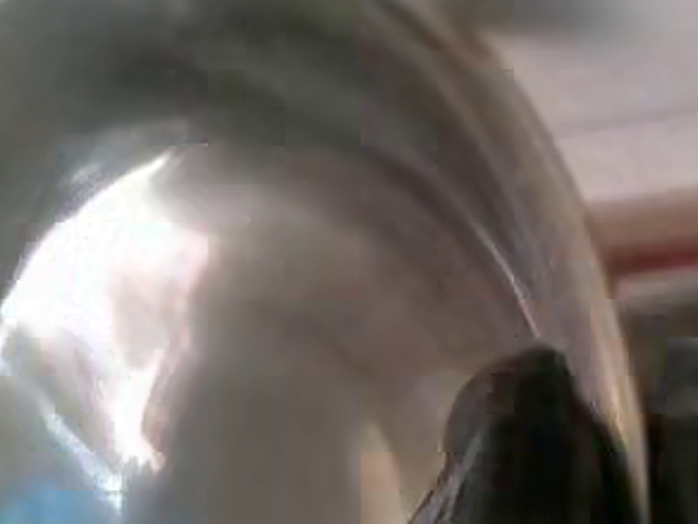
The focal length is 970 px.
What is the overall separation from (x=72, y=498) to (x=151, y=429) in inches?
0.82

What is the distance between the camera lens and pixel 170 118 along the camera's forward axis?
0.533 ft

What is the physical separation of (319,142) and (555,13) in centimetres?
32.1

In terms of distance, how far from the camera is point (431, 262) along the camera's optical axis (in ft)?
0.426

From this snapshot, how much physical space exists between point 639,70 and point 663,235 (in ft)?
0.272

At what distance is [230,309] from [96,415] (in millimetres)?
33

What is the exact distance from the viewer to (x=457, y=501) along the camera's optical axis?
6.9 cm

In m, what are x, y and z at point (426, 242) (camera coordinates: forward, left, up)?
(0.130, -0.011, 0.003)

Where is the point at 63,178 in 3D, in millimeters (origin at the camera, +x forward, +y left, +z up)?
(174, 47, 14)

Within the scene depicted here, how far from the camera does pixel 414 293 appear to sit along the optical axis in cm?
13.2

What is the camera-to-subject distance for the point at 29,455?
0.179 metres

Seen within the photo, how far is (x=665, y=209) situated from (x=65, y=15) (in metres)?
0.336

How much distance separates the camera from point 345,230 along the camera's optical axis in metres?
0.143

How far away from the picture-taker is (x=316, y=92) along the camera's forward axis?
0.461 feet

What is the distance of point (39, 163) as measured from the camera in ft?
0.572

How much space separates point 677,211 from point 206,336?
319 millimetres

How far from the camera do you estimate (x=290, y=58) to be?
14.1 centimetres

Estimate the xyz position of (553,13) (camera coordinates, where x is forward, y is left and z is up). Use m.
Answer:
(0.435, -0.093, 0.113)
